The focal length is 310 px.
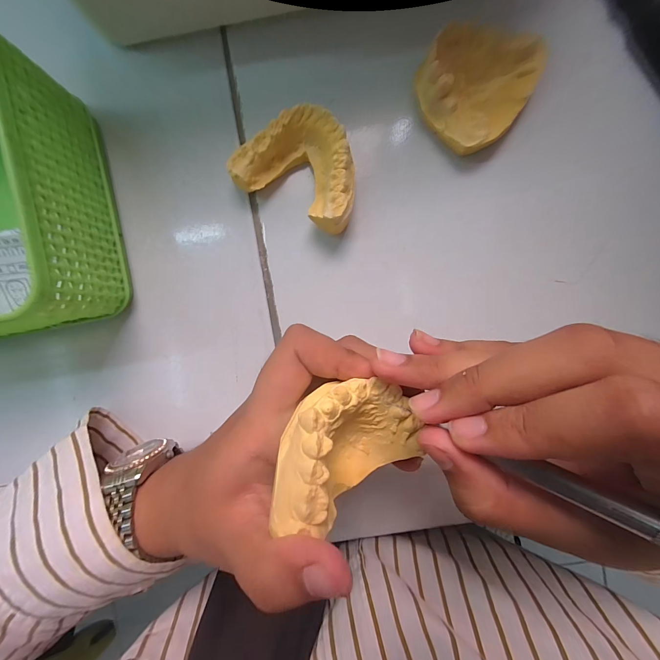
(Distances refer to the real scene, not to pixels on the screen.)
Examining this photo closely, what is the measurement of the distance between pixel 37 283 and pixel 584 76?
304 millimetres

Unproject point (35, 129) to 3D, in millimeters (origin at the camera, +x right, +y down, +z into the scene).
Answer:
(-132, -90, 138)

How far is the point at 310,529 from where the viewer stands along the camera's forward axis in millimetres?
94

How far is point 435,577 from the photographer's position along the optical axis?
0.17 m

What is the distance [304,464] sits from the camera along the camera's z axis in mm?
98

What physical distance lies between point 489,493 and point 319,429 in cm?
5.4

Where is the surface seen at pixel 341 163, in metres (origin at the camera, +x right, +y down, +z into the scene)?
(0.006, -0.087, 0.161)

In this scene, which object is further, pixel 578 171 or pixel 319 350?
pixel 578 171

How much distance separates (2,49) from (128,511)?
20.5cm

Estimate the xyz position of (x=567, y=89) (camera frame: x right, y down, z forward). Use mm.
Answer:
(143, -144, 184)

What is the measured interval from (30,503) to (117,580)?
0.188ft

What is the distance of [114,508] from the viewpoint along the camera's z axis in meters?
0.14

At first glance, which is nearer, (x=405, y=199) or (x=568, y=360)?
(x=568, y=360)

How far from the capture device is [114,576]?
13.4cm

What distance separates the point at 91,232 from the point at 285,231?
4.01 inches

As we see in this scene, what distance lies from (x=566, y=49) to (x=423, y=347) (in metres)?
0.20

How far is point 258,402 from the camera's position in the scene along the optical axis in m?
0.12

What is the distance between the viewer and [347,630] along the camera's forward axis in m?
0.15

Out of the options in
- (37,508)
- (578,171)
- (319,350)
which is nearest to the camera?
(319,350)

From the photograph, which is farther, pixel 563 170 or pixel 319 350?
pixel 563 170

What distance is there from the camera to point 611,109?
18.3 centimetres

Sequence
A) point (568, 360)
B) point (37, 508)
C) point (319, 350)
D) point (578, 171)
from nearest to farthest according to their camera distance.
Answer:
1. point (568, 360)
2. point (319, 350)
3. point (37, 508)
4. point (578, 171)

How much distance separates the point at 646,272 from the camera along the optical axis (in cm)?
19.4
